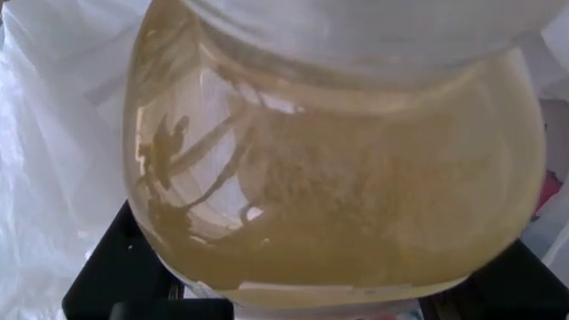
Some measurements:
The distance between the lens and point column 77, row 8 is 0.129m.
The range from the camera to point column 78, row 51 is 0.128m.
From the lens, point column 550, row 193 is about 0.196m away.
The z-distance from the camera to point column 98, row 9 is 0.132m.
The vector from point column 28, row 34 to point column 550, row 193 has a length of 0.250m.
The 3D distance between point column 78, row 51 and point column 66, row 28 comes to 0.010m.
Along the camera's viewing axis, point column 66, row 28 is 0.127m out.
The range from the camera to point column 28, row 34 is 0.119m.
